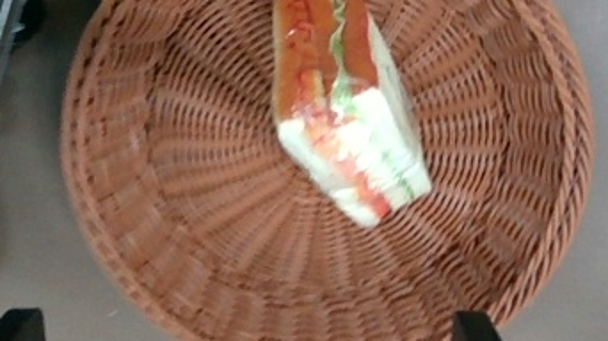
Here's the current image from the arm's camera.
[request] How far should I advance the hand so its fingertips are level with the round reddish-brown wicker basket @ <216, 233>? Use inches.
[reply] 10.8
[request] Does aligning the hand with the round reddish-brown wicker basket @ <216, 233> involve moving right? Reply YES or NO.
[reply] NO
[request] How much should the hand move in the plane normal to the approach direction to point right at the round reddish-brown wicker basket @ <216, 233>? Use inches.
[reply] left by 1.7 and down by 3.2
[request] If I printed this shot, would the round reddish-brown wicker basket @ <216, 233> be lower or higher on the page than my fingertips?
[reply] higher
